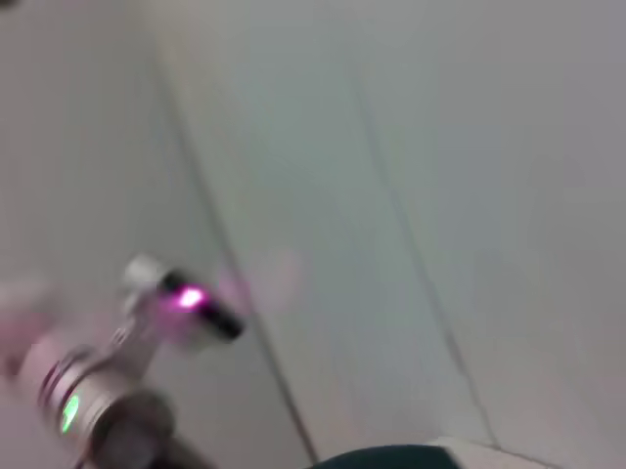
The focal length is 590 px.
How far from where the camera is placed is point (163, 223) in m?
1.328

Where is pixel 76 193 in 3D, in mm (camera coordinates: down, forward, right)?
(-92, 1292, -526)

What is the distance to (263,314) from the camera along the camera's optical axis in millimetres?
1271

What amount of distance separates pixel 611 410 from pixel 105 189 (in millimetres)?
1107

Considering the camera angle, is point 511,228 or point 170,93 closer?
point 511,228

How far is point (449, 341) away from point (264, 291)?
60.2 centimetres

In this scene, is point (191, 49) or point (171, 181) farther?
point (171, 181)

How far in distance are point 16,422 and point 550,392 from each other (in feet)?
3.812

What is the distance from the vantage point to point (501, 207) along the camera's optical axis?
0.499 meters

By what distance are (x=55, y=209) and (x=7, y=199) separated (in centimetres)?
9.6

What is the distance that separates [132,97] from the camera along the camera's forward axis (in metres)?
1.308

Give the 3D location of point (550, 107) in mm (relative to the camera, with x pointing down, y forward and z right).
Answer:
(-91, 424, 164)

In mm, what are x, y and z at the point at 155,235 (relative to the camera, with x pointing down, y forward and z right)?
(-1, 1325, -367)

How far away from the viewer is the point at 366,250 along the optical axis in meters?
0.722

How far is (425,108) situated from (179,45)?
696 mm

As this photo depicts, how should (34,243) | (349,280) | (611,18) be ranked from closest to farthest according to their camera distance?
1. (611,18)
2. (349,280)
3. (34,243)

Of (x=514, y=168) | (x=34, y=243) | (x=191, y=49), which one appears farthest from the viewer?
(x=34, y=243)

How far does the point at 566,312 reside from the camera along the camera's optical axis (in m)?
0.484

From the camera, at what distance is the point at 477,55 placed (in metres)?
0.462

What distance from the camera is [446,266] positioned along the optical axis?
1.948 ft

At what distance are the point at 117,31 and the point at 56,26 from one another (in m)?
0.125

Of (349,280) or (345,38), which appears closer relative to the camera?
(345,38)

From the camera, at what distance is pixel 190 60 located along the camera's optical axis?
3.458 ft
